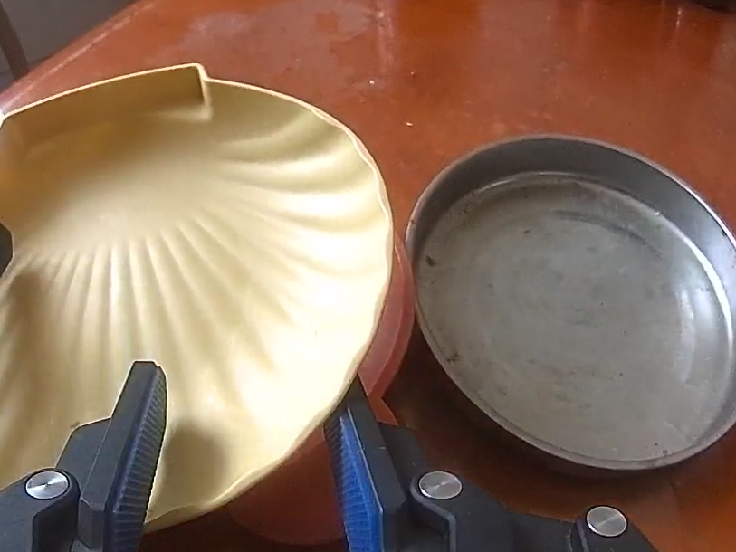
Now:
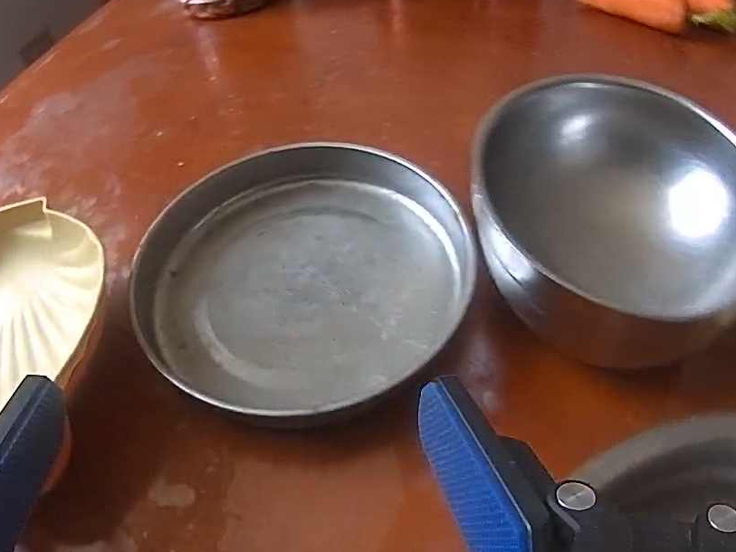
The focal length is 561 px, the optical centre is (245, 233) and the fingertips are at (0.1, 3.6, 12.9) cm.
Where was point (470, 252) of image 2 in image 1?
out of view
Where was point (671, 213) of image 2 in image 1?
out of view
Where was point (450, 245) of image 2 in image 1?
[726, 292]
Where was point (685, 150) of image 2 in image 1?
out of view
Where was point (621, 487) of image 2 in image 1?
out of view
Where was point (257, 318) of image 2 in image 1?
[534, 336]
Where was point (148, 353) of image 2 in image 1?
[435, 353]
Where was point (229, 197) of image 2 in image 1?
[493, 180]
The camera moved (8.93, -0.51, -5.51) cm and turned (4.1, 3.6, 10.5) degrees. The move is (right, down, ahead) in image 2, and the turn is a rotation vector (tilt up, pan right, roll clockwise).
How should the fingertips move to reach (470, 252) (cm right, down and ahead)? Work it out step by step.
In image 1: out of view, so can't triangulate
Depth by eye ≈ 19.6 cm
Right of the camera ≈ 8.3 cm
Down from the camera ≈ 0.7 cm
Offset = (right, down, depth) − fingertips = (8.3, 0.7, 19.6) − (0.1, 3.6, 12.9) = (8.2, -2.9, 6.7) cm
Between the fingers? no
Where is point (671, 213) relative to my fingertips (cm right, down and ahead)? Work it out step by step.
In image 1: out of view, so can't triangulate
Depth by eye ≈ 16.7 cm
Right of the camera ≈ 16.1 cm
Down from the camera ≈ -0.8 cm
Offset = (right, down, depth) − fingertips = (16.1, -0.8, 16.7) − (0.1, 3.6, 12.9) = (16.0, -4.4, 3.8) cm
Between the fingers? no
